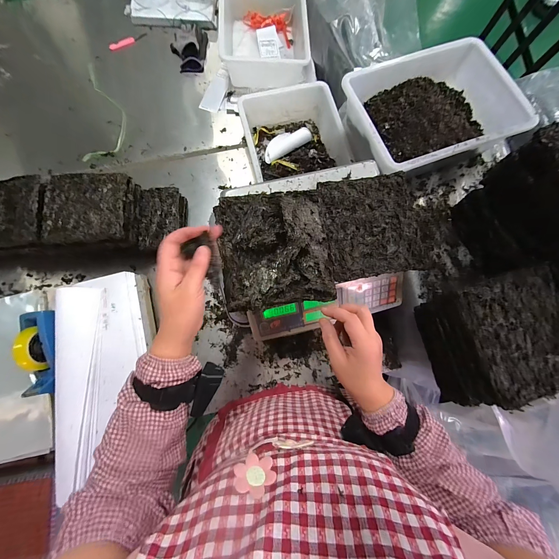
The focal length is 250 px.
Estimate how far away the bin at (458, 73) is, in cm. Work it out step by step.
Edge pixels: (347, 137), (518, 86)
Real size ≈ 43.1 cm
Size in pixels = √((518 − 347)² + (137 − 86)²) = 178 px
Distance from the camera = focal length × real size / size in pixels = 250 × 43.1 / 178 = 60.5 cm
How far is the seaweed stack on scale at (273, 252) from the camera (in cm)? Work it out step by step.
Edge pixels: (263, 193), (279, 305)
Real size ≈ 18.9 cm
Size in pixels = √((279 − 263)² + (305 − 193)²) = 113 px
Distance from the camera = focal length × real size / size in pixels = 250 × 18.9 / 113 = 41.8 cm
